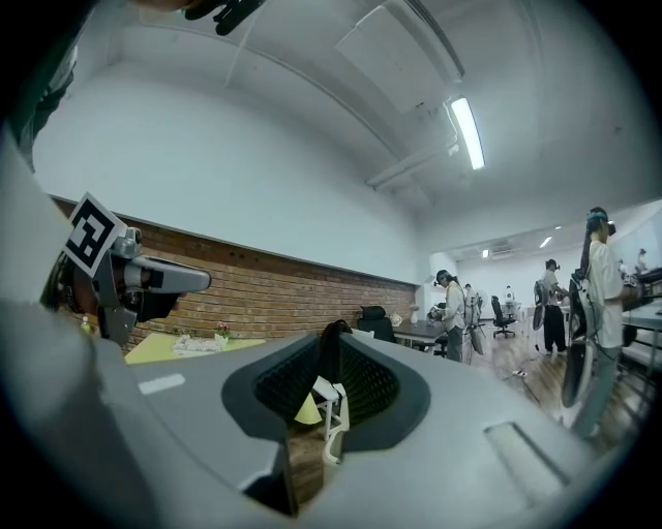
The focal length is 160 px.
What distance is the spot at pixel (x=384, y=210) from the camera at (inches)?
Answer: 90.4 inches
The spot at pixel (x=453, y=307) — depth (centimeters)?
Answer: 157.5 centimeters
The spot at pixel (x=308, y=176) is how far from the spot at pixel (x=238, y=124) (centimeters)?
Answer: 82.8 centimeters
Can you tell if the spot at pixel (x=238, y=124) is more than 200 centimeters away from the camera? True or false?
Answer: False
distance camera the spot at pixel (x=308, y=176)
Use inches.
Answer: 56.4 inches
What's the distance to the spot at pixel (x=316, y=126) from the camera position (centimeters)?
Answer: 159.0 centimeters
